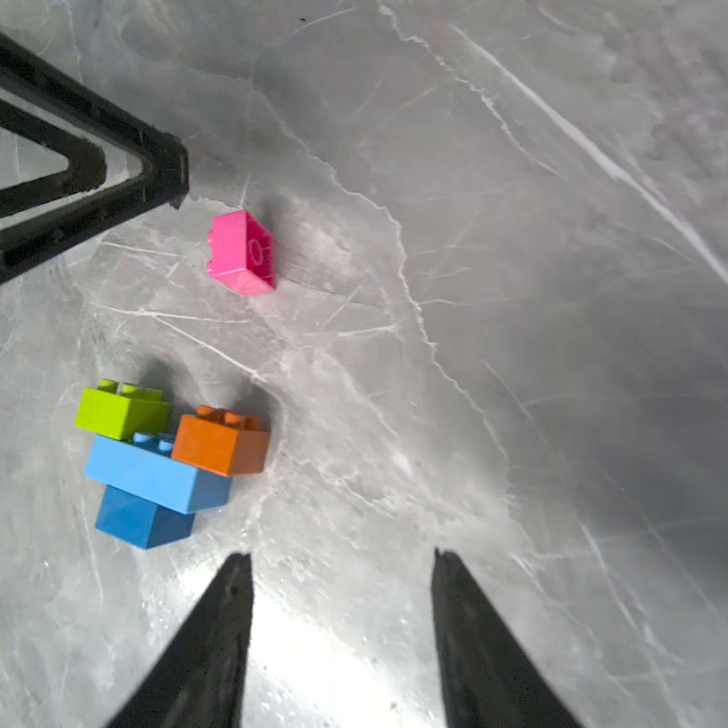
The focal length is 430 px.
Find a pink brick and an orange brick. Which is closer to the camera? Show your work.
Pink brick: at (241, 241), depth ≈ 21.4 cm
Orange brick: at (220, 441), depth ≈ 19.3 cm
Comparison: 19.3 < 21.4
Closer: orange brick
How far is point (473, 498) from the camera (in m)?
0.18
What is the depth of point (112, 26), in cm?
34.9
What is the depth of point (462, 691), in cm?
7.8
